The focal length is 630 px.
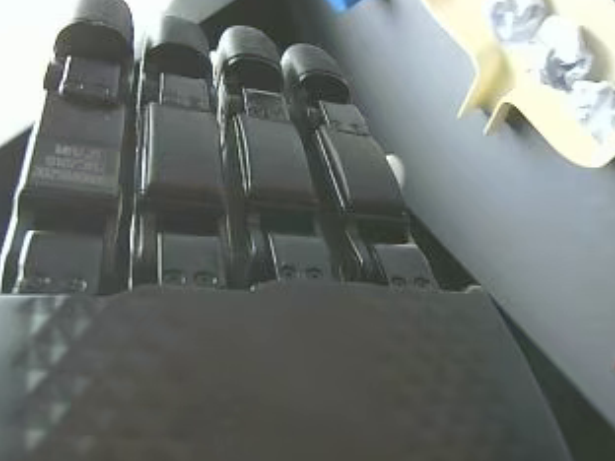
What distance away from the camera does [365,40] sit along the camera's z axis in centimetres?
59.1

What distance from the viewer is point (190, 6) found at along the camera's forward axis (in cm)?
61.3

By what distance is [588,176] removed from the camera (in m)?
0.414

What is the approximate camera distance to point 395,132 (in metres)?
0.681

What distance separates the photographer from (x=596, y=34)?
0.310 meters

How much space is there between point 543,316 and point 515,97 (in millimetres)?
347

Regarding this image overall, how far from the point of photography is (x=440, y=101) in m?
0.538

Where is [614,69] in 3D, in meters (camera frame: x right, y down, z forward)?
(0.161, -0.085, 0.314)

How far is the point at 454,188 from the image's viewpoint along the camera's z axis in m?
0.645

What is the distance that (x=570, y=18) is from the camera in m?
0.318

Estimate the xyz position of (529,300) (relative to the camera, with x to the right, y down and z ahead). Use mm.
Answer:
(248, 78, 679)

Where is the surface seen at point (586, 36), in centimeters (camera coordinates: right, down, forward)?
(14.6, -10.2, 31.6)

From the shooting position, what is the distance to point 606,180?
15.75 inches
